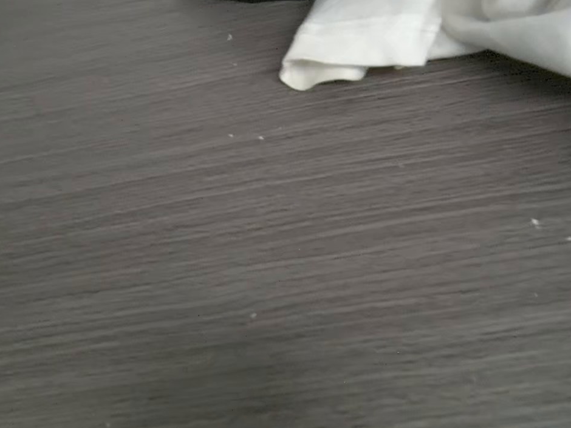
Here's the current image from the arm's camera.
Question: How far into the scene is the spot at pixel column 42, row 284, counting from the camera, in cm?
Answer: 16.9

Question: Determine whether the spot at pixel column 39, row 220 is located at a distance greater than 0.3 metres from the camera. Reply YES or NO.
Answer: NO.

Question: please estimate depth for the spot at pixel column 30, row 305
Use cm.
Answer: 16.4

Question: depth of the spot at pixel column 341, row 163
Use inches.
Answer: 7.6

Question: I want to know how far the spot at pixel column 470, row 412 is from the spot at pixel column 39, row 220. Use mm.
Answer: 195

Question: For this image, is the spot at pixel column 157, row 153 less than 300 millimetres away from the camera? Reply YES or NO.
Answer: YES.

